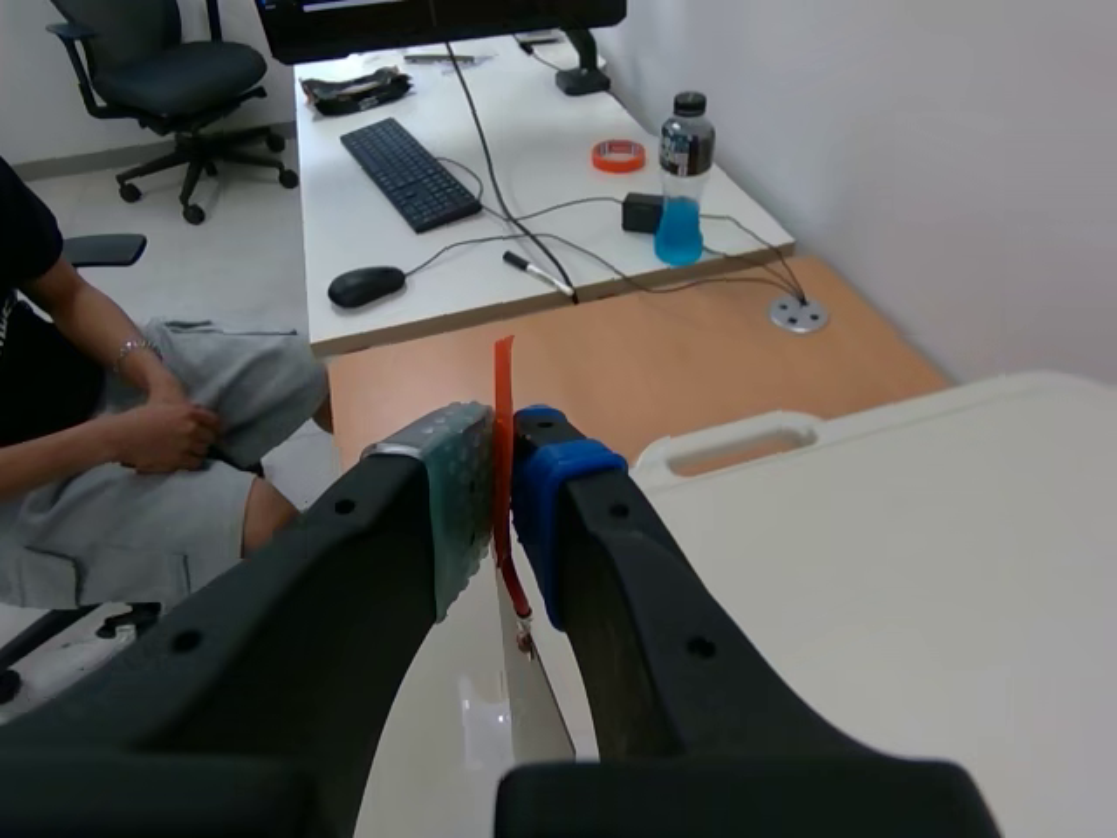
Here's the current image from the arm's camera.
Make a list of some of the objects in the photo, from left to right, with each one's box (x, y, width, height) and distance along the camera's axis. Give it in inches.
- black office chair: [47, 0, 251, 225], 94.1 in
- black computer mouse: [328, 267, 77, 42], 35.4 in
- black keyboard: [340, 119, 142, 115], 43.7 in
- red tape roll: [592, 140, 54, 35], 45.4 in
- black power adapter: [623, 194, 40, 40], 38.5 in
- blue liquid bottle: [654, 93, 62, 174], 32.4 in

